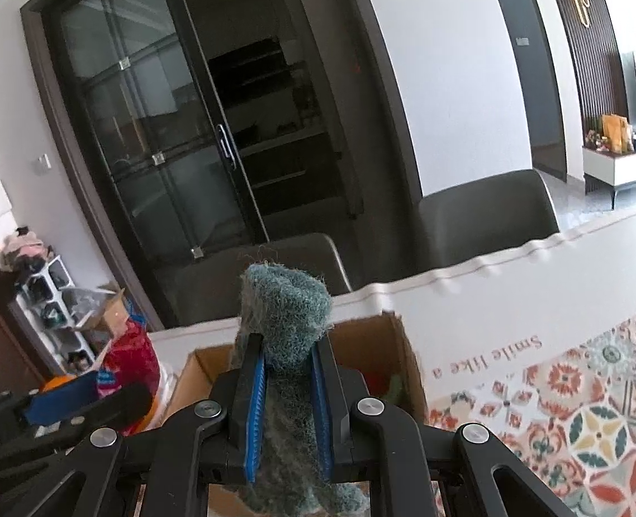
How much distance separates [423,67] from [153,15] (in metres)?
1.19

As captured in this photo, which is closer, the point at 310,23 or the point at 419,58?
the point at 419,58

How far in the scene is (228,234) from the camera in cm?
160.4

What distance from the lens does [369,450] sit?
0.07 metres

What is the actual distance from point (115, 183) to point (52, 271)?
0.61m

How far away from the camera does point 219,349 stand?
359mm

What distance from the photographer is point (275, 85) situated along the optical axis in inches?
119.74

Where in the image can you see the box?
[398, 349]

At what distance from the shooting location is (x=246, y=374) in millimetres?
92

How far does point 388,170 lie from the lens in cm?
159.1

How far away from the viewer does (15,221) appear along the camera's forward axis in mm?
1404

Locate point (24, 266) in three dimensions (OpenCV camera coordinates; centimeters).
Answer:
(-146.2, 4.7, 126.7)

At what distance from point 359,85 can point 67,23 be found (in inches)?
58.94

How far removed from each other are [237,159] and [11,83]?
4.410 ft

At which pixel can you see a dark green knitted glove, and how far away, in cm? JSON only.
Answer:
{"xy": [286, 326], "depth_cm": 11.0}

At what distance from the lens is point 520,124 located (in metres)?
1.27

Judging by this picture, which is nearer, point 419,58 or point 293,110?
point 419,58

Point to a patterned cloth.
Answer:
(616, 404)

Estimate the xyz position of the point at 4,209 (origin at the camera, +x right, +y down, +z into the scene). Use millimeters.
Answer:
(-1743, -269, 1316)

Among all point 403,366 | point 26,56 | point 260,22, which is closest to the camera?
point 403,366
